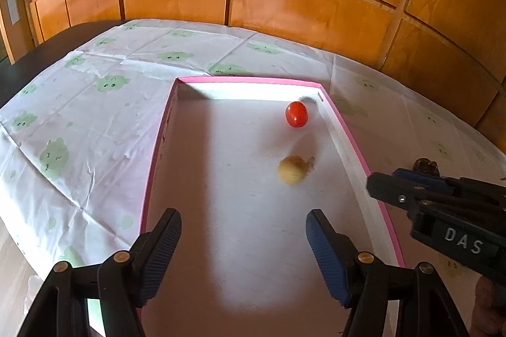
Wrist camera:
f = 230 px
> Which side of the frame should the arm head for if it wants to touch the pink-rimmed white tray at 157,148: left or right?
left
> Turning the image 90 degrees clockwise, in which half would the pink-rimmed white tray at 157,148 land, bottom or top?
top
